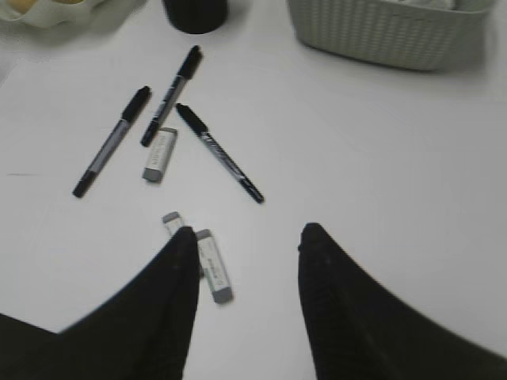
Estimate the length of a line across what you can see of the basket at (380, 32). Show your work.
Physical size ~ 21.4 cm
Opposite edges: (295, 36), (483, 36)
Size in the image = 483 - 295 = 188 px
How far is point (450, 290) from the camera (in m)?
0.32
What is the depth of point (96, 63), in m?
0.44
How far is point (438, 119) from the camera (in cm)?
39.4
